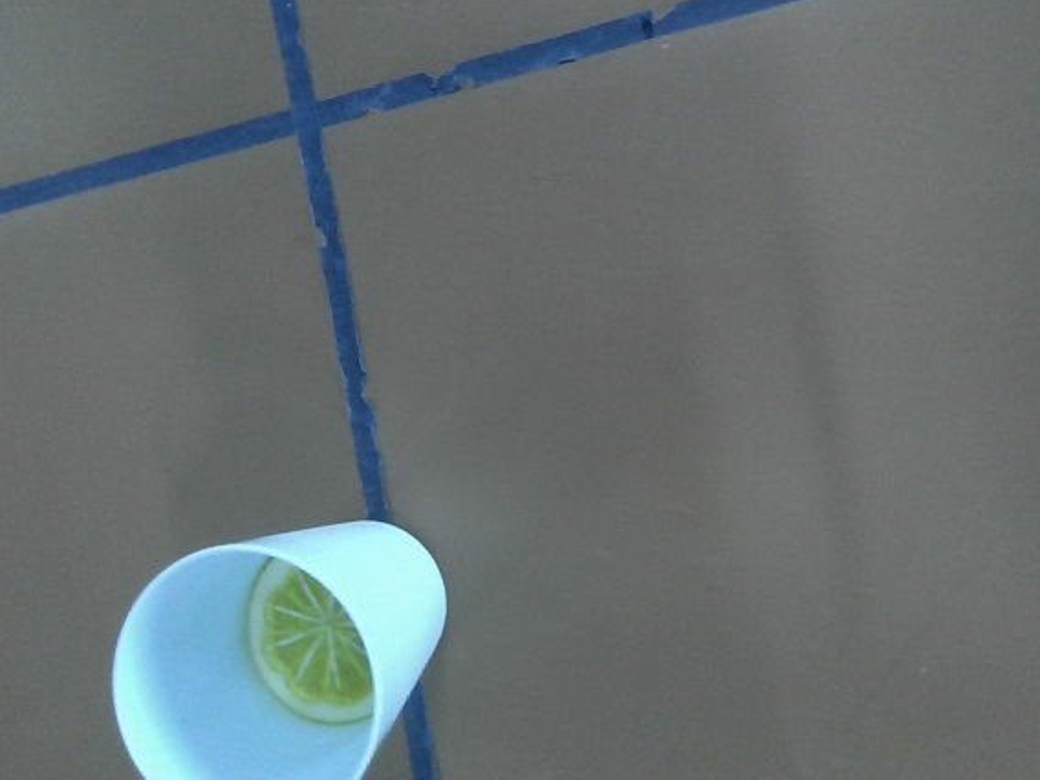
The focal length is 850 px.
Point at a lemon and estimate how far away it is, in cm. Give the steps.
Location: (306, 647)
Edge pixels: (265, 564), (343, 722)
Apparent size = sqrt((343 - 265)^2 + (722 - 564)^2) = 176 px
True size: about 5.6 cm
Depth = focal length * true size / apparent size = 850 * 5.6 / 176 = 27.0 cm
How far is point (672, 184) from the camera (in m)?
0.289
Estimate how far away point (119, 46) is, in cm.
32.2
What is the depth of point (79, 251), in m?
0.324
